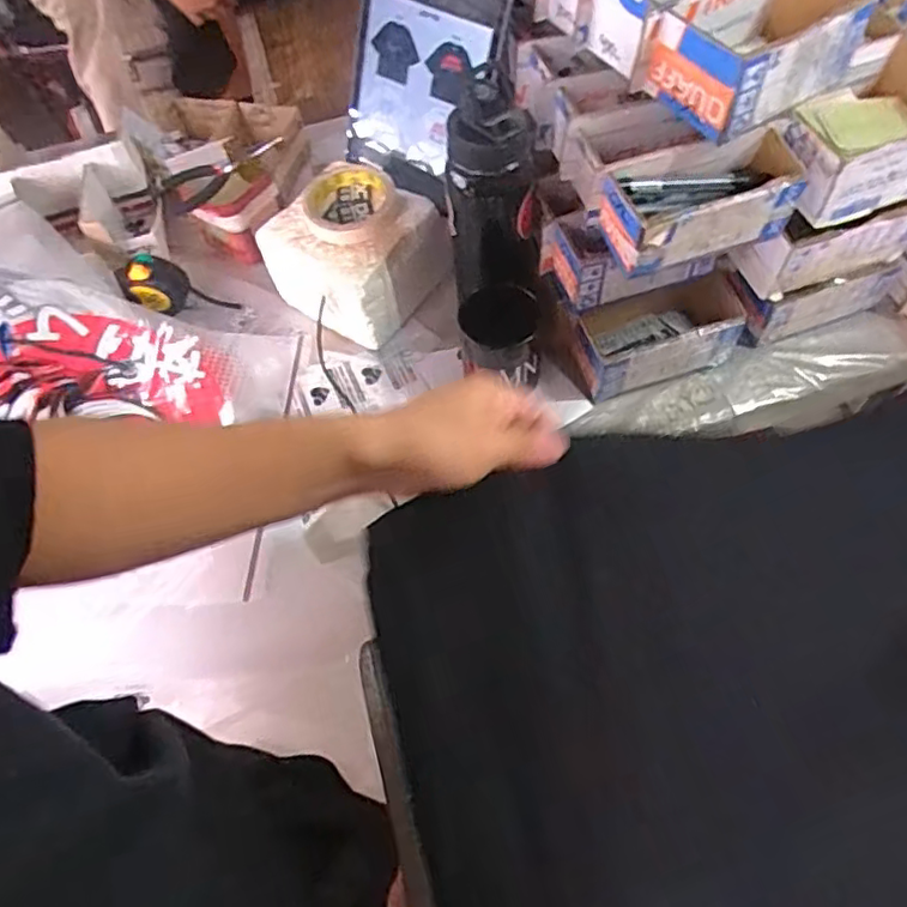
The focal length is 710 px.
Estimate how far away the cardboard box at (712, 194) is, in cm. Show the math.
Edges: (599, 229), (803, 169)
True size ≈ 17.9 cm
Size in pixels = √((803 - 599)² + (229 - 169)²) = 213 px
Depth = focal length · true size / size in pixels = 710 · 17.9 / 213 = 59.7 cm
